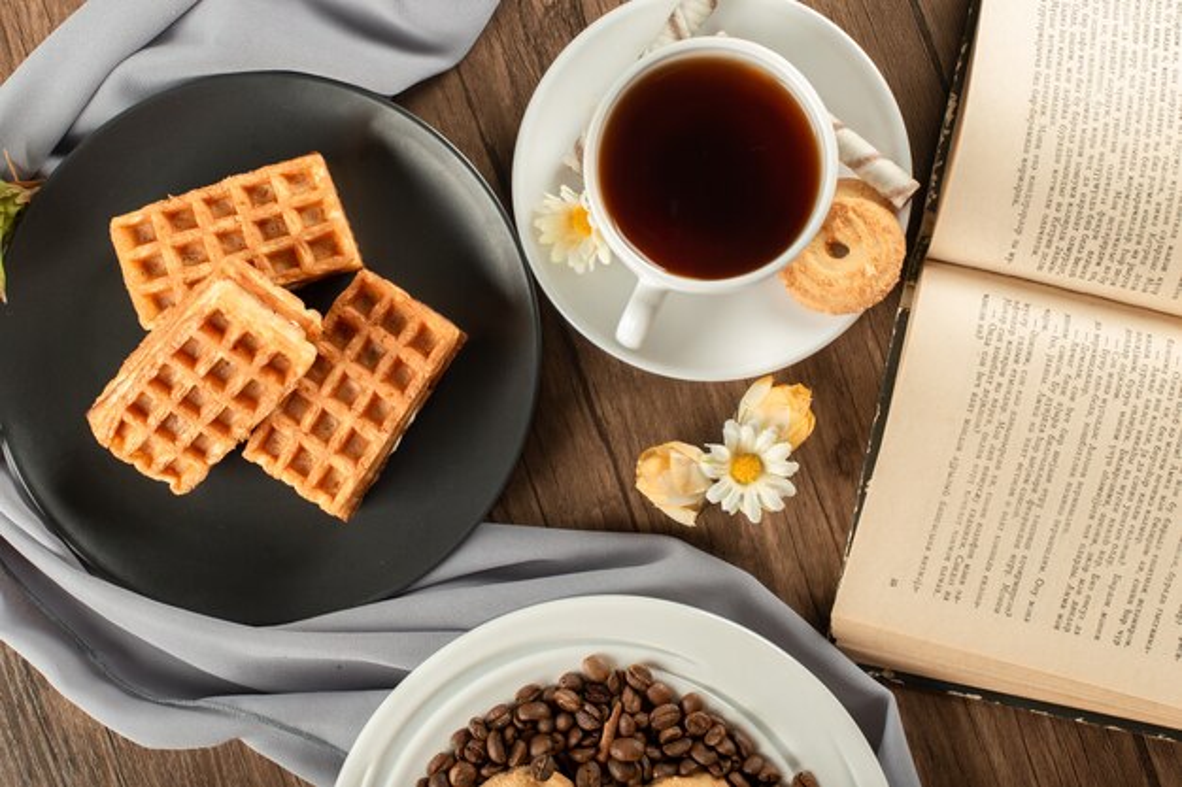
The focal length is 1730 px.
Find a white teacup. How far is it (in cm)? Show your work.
Pixel: (633, 255)
Opposite edges: (618, 338), (773, 51)
Size in pixels = √((773 − 618)² + (338 − 51)²) = 326 px
Real size ≈ 11.9 cm
Distance = focal length × real size / size in pixels = 1730 × 11.9 / 326 = 63.2 cm
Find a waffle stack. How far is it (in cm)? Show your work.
Pixel: (265, 340)
Opposite edges: (125, 216), (389, 453)
Size in pixels = √((389 − 125)² + (453 − 216)²) = 355 px
Real size ≈ 13.6 cm
Distance = focal length × real size / size in pixels = 1730 × 13.6 / 355 = 66.3 cm
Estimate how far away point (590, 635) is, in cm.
66.6
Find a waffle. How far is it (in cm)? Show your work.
Pixel: (355, 395)
Opposite edges: (297, 491), (414, 301)
Size in pixels = √((414 − 297)² + (491 − 301)²) = 223 px
Real size ≈ 8.6 cm
Distance = focal length × real size / size in pixels = 1730 × 8.6 / 223 = 66.7 cm
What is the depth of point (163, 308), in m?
0.663
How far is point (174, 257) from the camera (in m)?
0.657
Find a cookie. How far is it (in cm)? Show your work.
Pixel: (848, 255)
Opposite edges: (814, 310), (882, 200)
Size in pixels = √((882 − 814)² + (310 − 200)²) = 129 px
Real size ≈ 4.9 cm
Distance = focal length × real size / size in pixels = 1730 × 4.9 / 129 = 65.7 cm
